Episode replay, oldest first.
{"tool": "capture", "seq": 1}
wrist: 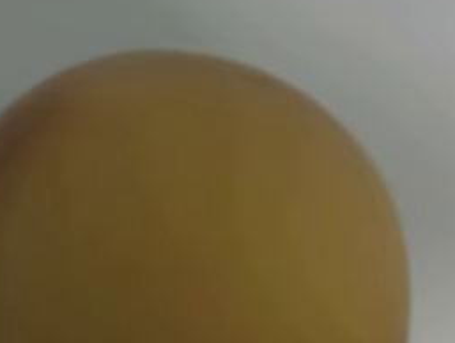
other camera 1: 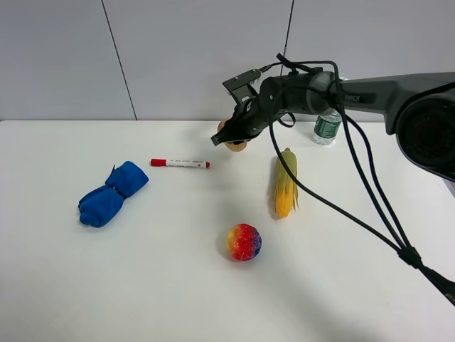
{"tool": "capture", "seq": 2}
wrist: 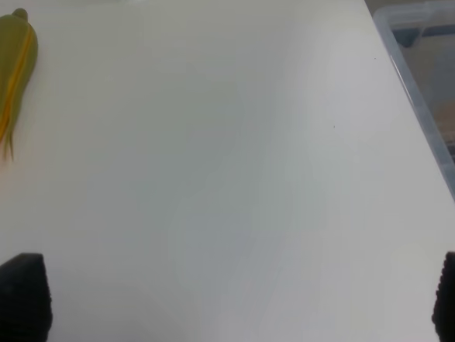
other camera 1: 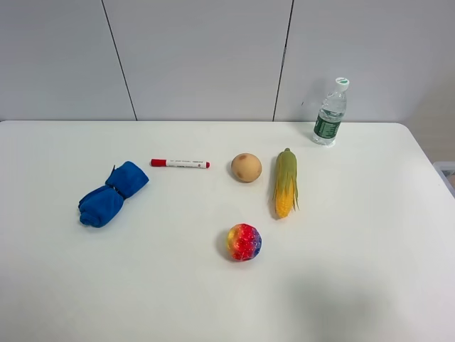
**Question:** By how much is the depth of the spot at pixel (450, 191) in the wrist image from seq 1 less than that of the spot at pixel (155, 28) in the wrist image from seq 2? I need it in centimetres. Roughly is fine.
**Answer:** 33

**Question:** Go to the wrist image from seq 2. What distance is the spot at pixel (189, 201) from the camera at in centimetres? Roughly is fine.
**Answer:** 41

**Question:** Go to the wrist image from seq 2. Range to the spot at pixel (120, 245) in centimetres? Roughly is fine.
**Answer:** 39

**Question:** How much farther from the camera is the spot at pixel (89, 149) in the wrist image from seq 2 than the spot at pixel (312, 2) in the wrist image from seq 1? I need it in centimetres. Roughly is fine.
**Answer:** 23

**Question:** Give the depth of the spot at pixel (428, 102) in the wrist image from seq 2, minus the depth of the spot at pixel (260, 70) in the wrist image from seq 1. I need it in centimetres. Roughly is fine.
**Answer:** 48

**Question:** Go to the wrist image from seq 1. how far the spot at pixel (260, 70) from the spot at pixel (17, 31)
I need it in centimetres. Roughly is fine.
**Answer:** 5

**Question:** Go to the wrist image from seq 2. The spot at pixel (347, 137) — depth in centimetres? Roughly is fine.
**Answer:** 45

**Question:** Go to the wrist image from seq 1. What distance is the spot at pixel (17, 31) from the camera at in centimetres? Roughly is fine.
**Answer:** 20

